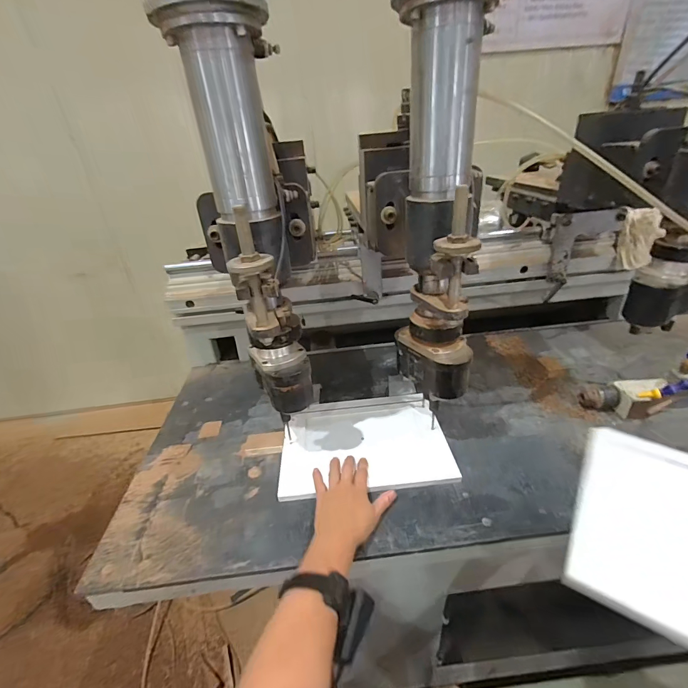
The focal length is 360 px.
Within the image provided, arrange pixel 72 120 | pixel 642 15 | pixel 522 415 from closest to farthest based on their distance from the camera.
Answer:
1. pixel 522 415
2. pixel 642 15
3. pixel 72 120

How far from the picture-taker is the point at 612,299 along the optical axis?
985 millimetres

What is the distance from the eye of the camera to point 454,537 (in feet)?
1.61

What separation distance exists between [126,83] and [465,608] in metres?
2.91

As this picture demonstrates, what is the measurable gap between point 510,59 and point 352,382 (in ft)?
5.37

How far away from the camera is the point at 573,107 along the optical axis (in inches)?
61.47

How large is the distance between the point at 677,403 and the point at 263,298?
0.75 m

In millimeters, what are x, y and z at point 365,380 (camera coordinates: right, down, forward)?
(49, 83, 806)

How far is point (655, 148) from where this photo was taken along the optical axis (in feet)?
1.87

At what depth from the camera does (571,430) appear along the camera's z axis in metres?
0.63

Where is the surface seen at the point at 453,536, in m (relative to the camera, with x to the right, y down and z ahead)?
(0.151, 0.266, 0.493)

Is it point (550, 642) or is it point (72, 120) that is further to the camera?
point (72, 120)

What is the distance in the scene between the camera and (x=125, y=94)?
2.01 metres

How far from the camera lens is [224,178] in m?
0.44

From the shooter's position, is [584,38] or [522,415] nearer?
[522,415]

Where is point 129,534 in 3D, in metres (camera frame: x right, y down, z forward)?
(-0.318, 0.282, 0.530)

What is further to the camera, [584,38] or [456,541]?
[584,38]

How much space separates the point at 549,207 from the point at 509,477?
2.073 feet

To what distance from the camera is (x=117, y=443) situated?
178.4cm

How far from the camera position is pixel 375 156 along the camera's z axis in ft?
1.91

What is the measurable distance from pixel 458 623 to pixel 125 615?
1000 millimetres

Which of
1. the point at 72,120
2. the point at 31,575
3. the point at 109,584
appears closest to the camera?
the point at 109,584

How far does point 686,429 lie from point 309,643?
698 millimetres
